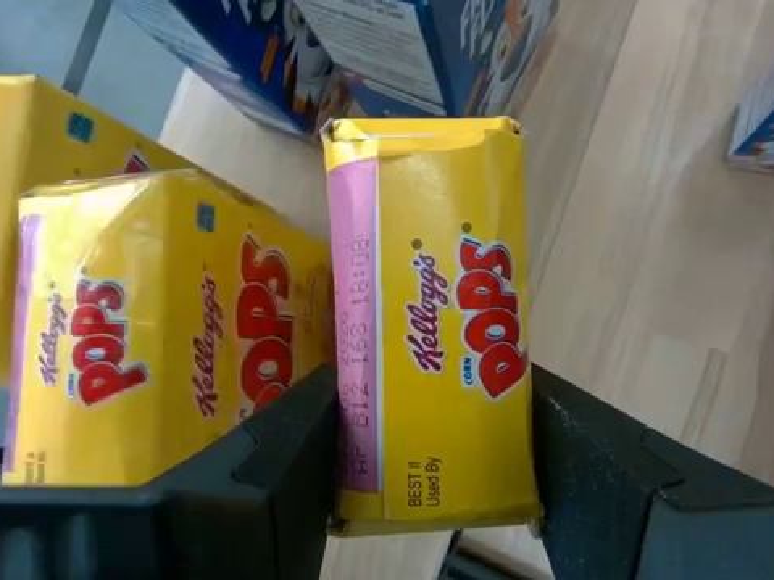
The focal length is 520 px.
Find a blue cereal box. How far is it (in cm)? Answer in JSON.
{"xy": [434, 57], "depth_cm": 12.1}
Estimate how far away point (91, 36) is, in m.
1.605
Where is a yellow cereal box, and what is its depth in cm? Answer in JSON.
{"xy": [426, 187], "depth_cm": 8.4}
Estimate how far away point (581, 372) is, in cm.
33.3
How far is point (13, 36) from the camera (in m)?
1.693
